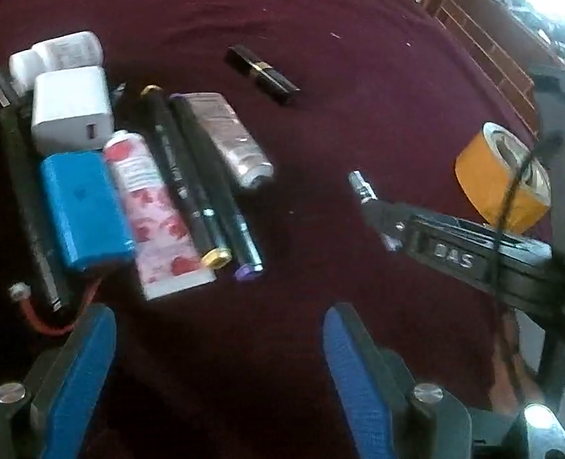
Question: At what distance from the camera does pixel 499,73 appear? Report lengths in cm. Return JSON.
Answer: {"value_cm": 108.1}

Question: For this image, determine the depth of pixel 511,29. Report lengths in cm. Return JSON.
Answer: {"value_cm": 102.2}

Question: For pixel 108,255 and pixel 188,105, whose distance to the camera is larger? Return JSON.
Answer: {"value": "pixel 188,105"}

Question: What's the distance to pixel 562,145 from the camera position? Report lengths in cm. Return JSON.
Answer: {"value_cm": 14.4}

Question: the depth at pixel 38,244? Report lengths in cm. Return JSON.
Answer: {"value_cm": 16.4}

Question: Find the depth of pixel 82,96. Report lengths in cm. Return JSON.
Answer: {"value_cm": 21.1}

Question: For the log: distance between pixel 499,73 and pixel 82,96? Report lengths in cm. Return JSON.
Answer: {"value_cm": 124.5}

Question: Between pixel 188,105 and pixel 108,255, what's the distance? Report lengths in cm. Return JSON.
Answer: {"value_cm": 13.3}

